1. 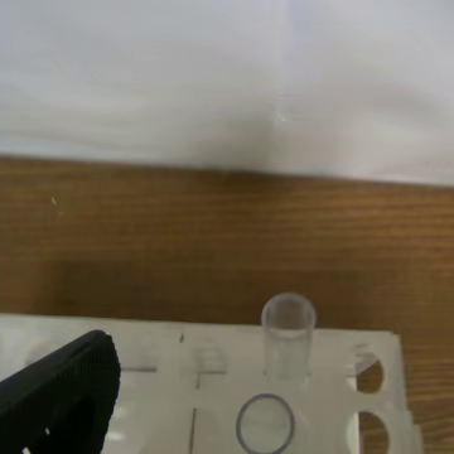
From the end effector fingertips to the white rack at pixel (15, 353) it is 11.6cm.
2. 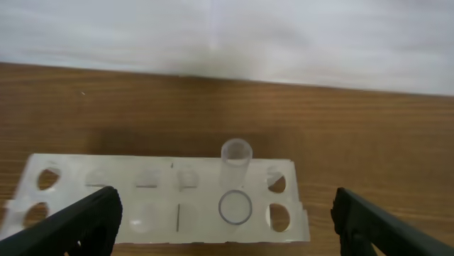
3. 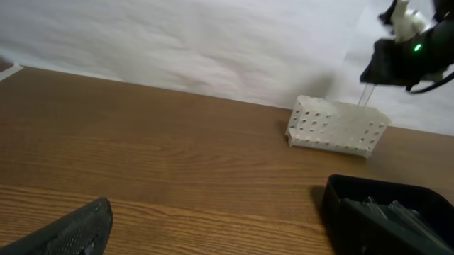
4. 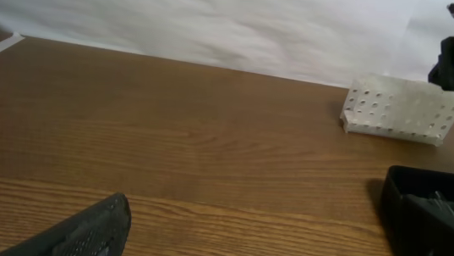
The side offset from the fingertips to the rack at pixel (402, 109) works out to 21.8cm to the right.
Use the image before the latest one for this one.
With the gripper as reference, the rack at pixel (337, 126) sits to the right.
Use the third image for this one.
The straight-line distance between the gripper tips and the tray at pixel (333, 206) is 27.8cm.
